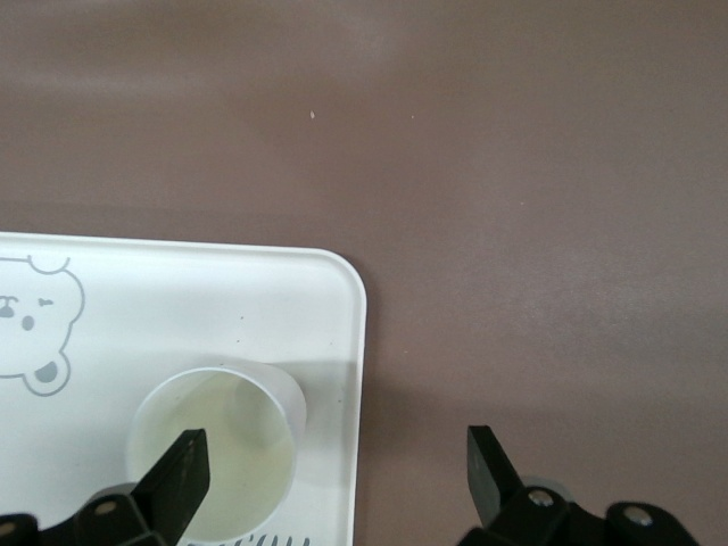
Toward the tray at (105, 317): must the cup at (248, 404) shift left or right in the frame?
=> Left.
If the gripper has to get away from the tray at (105, 317), which way should it move vertically in the image, down or up?
=> Down.
To get to the tray at (105, 317), does the cup at (248, 404) need to travel up or down in the frame?
=> Up.
If we drive the gripper forward 0.2 m, do the fingertips go past the point where they'd be even with the tray at (105, 317)? Reply YES or NO.
=> YES.
